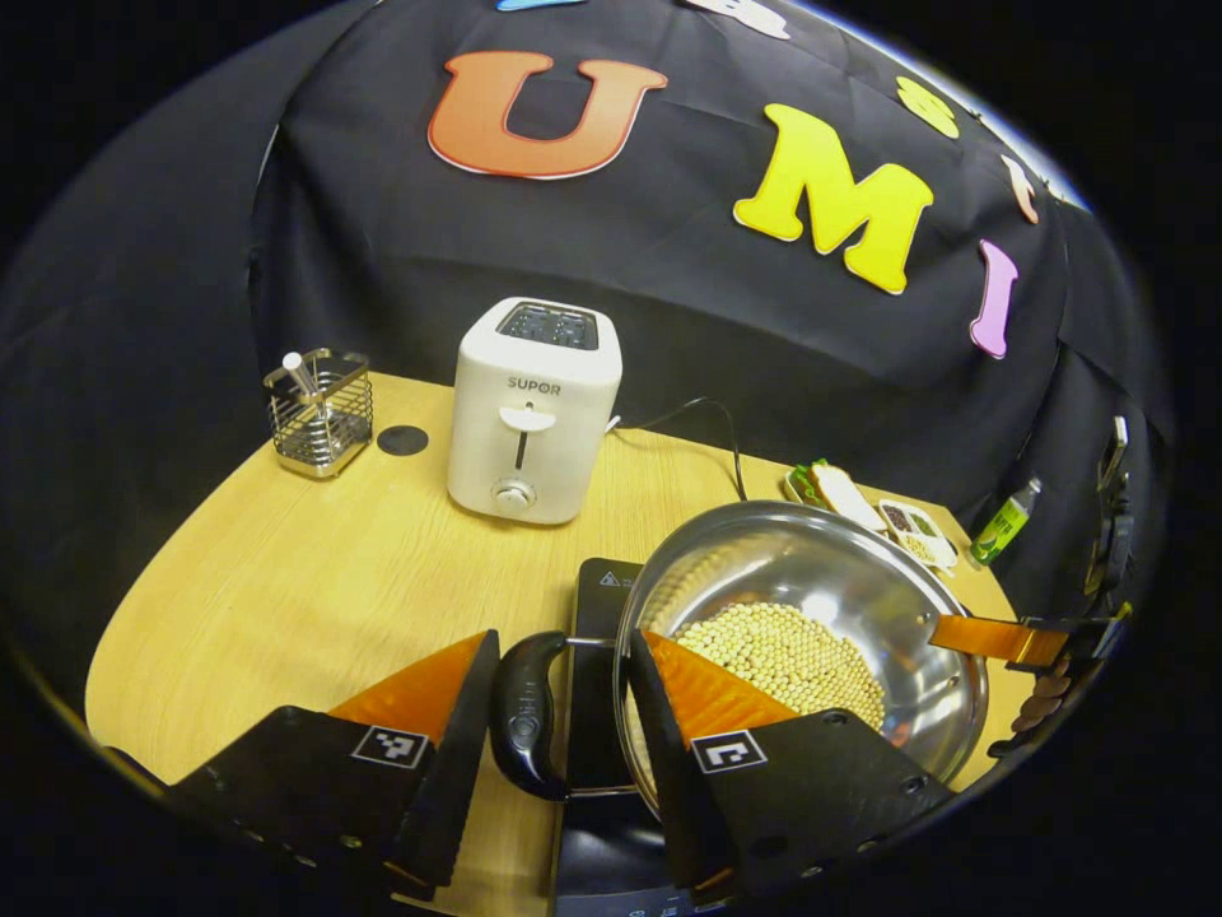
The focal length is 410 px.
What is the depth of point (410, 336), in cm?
51.9
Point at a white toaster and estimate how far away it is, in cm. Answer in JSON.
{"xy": [541, 364], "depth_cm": 24.9}
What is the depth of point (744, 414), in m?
0.600
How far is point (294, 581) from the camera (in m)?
0.220
